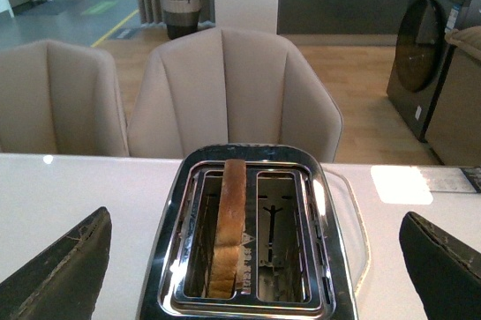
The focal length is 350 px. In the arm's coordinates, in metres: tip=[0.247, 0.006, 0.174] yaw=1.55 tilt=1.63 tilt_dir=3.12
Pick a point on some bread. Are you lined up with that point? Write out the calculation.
Bread: pixel (228, 223)
Where the gripper would land if it went straight down: below the image
Offset right in the image ≈ -0.010 m
Offset up in the image ≈ 0.122 m
Image right, in the arm's axes = (cos(yaw), sin(yaw)) = (cos(1.55), sin(1.55)) = (0.021, 1.000)
Image up, in the arm's axes = (-sin(yaw), cos(yaw)) = (-1.000, 0.021)
Move = offset right × image right + offset up × image up = -0.010 × (0.021, 1.000) + 0.122 × (-1.000, 0.021) = (-0.122, -0.007) m
Target = tip + move = (0.247, 0.006) + (-0.122, -0.007) = (0.125, -0.001) m
Distance to move = √((-0.122)² + (-0.007)²) = 0.122 m
Lined up (within 0.02 m)? 0.122 ≥ 0.02, so no
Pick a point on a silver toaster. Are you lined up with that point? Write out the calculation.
Silver toaster: pixel (248, 246)
Where the gripper would land if it went straight down: below the image
Offset right in the image ≈ 0.006 m
Offset up in the image ≈ 0.131 m
Image right, in the arm's axes = (cos(yaw), sin(yaw)) = (cos(1.55), sin(1.55)) = (0.021, 1.000)
Image up, in the arm's axes = (-sin(yaw), cos(yaw)) = (-1.000, 0.021)
Move = offset right × image right + offset up × image up = 0.006 × (0.021, 1.000) + 0.131 × (-1.000, 0.021) = (-0.131, 0.009) m
Target = tip + move = (0.247, 0.006) + (-0.131, 0.009) = (0.116, 0.015) m
Distance to move = √((-0.131)² + 0.009²) = 0.131 m
Lined up (within 0.02 m)? 0.131 ≥ 0.02, so no
